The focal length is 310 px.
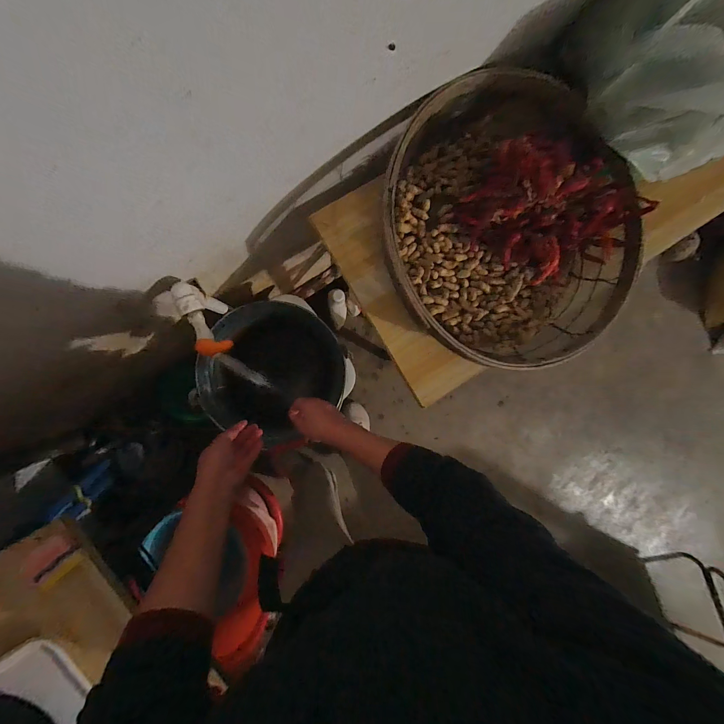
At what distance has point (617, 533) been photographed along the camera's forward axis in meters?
1.424

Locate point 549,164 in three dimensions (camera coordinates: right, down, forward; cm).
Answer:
(27.3, -28.7, 45.6)

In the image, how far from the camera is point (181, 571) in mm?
359

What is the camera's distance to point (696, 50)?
37.4 cm

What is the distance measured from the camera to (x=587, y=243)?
551 mm

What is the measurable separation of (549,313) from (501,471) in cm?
106.6

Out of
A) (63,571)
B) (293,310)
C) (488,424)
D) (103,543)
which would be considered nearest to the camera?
(63,571)

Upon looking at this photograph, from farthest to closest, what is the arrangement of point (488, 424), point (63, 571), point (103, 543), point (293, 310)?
1. point (488, 424)
2. point (103, 543)
3. point (293, 310)
4. point (63, 571)

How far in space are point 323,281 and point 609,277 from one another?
757 millimetres

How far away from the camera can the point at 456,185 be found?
0.541 metres

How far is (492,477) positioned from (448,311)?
3.768 ft

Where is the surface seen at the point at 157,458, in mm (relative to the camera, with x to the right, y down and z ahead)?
(-759, 359, 1167)

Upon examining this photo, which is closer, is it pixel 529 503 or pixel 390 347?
pixel 390 347

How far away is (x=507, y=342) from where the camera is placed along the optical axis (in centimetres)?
56.8

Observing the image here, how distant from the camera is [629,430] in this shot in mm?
1464

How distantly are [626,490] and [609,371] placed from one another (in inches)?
22.37

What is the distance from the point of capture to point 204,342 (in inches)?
18.54

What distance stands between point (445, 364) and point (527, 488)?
1182 millimetres

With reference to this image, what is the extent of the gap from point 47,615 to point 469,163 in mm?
972

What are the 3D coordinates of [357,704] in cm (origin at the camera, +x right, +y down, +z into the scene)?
(-0.5, 37.2, 34.0)

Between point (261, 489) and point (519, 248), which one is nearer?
point (519, 248)

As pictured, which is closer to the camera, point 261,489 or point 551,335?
point 551,335

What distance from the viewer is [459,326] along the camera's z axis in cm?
54.4
